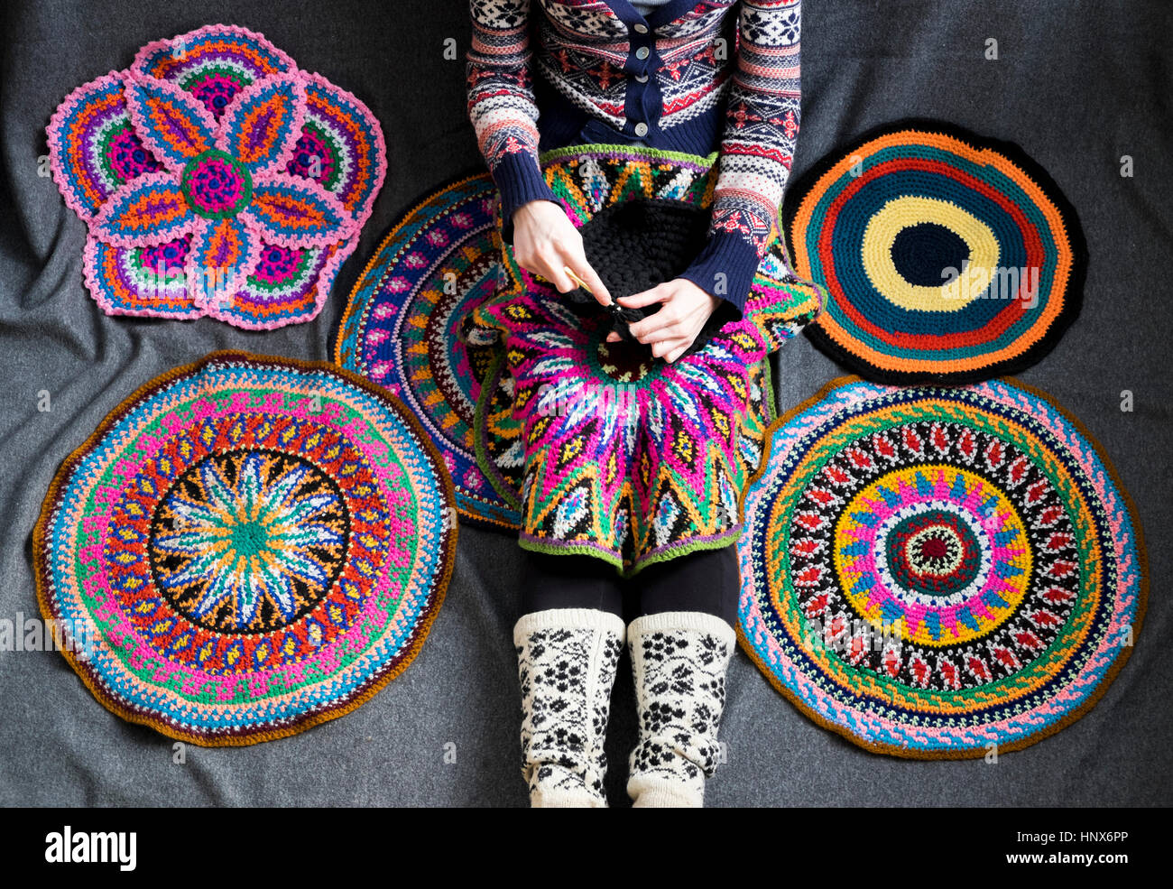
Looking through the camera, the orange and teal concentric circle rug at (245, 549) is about 198 centimeters away.
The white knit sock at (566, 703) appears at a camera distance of 176 centimeters.
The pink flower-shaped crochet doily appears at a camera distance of 216 centimeters.
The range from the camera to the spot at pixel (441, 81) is 218 centimeters.
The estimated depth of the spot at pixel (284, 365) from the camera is 210 centimeters.
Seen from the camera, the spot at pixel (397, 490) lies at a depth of 203 centimeters.
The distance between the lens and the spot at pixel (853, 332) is 210 centimeters.
